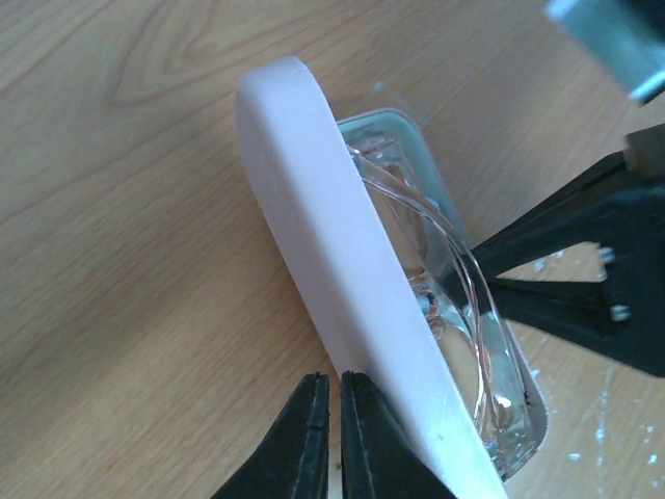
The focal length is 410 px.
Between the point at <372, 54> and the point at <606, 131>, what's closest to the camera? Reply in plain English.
Looks like the point at <372, 54>.
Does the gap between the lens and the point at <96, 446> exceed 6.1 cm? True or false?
true
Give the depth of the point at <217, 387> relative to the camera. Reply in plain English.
Its depth is about 15.1 cm.
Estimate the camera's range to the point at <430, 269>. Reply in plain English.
The camera is 17.9 cm from the point at <430, 269>.
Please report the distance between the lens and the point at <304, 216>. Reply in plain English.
Depth: 8.1 cm.
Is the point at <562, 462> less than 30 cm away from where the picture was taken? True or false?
true
